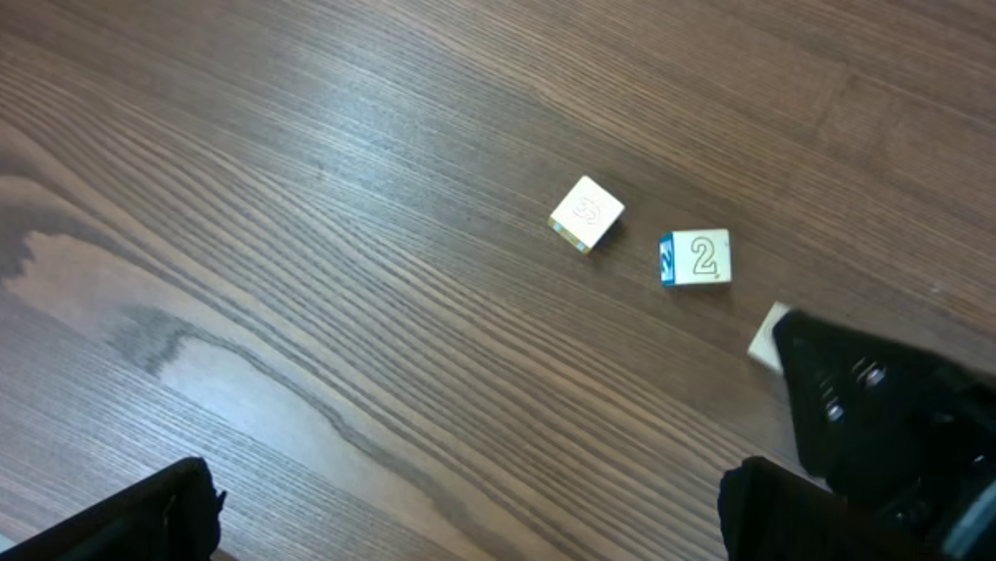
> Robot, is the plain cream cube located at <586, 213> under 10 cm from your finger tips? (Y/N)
N
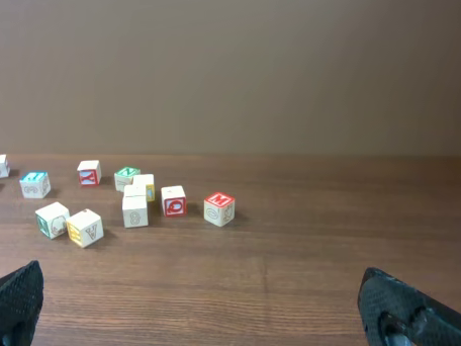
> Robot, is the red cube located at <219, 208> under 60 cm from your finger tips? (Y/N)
Y
